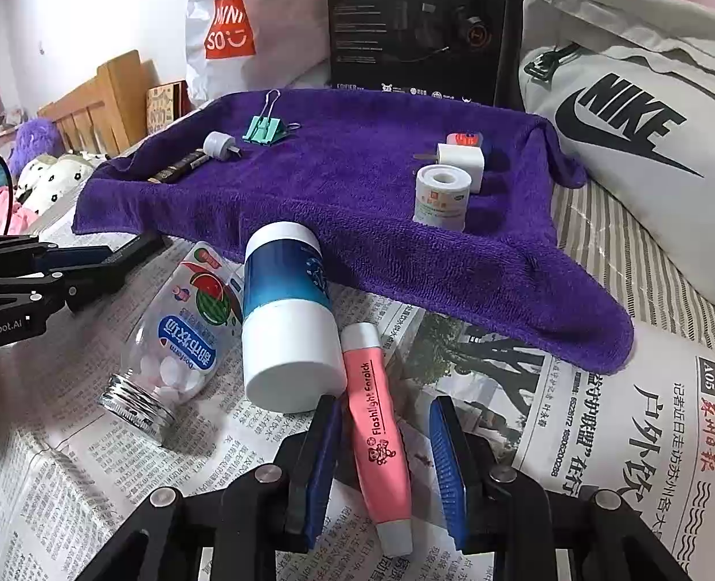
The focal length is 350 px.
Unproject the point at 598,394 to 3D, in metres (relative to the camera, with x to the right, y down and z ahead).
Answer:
(0.097, 0.041, 0.114)

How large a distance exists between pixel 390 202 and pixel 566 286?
0.124 metres

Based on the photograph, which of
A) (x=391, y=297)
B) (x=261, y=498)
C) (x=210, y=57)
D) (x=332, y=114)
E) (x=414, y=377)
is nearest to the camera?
(x=261, y=498)

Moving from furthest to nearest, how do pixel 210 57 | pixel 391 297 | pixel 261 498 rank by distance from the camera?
pixel 210 57 → pixel 391 297 → pixel 261 498

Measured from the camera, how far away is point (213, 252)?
140 mm

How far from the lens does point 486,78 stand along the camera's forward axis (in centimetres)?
30.5

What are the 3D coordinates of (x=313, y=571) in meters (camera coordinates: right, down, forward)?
(-0.016, 0.085, 0.082)

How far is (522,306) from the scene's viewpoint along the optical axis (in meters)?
0.127

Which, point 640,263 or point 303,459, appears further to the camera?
point 640,263

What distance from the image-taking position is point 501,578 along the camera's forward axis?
4.2 centimetres

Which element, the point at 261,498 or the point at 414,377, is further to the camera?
the point at 414,377

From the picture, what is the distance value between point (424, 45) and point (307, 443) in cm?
39.0

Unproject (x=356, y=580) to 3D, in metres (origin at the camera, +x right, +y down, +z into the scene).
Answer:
(-0.002, 0.087, 0.080)

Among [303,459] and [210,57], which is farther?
[210,57]

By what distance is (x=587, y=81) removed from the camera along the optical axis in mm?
203

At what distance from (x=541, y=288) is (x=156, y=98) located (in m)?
0.940

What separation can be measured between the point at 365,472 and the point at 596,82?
1.000 ft

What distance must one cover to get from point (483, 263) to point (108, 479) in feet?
0.563

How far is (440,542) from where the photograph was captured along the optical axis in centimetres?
8.7

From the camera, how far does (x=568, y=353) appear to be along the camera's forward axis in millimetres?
126

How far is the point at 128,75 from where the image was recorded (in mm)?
630

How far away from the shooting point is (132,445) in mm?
113

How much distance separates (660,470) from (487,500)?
0.092 metres
